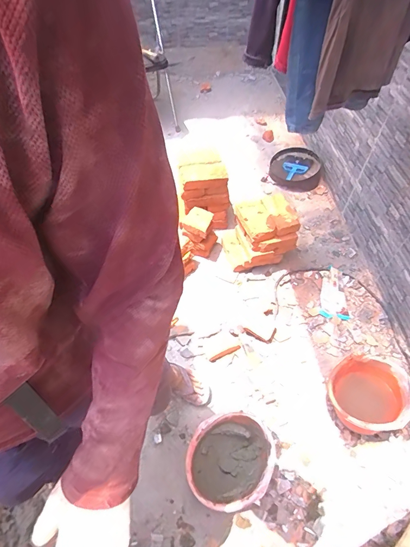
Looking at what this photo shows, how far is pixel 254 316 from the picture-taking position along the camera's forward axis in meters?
1.340

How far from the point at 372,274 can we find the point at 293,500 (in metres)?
0.934

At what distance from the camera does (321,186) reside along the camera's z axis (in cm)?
181.0

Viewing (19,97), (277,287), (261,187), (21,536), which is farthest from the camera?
(261,187)

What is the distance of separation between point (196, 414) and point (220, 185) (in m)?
0.928

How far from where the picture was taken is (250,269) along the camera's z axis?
144.5cm

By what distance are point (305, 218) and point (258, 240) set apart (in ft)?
1.696

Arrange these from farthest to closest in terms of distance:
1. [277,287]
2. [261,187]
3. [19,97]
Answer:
[261,187] → [277,287] → [19,97]

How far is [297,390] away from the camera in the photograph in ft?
3.810

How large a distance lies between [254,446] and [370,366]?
45.9 centimetres

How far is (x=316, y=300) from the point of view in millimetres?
1383

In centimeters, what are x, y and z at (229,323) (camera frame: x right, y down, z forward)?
(9.8, 20.0, 132.0)

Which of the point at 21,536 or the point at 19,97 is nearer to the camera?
the point at 19,97

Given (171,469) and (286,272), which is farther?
(286,272)

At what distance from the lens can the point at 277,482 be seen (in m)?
1.007

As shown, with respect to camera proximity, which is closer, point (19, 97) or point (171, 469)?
point (19, 97)

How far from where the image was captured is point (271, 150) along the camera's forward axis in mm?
2037

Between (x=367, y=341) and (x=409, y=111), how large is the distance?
2.710ft

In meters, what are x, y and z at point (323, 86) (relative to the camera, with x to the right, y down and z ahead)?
(0.288, -0.456, 0.807)

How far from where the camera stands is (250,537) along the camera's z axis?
0.944 m

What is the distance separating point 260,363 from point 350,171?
0.999 meters

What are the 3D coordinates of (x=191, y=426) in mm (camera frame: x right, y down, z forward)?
(-46, 511, 1111)

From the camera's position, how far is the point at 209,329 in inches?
51.77
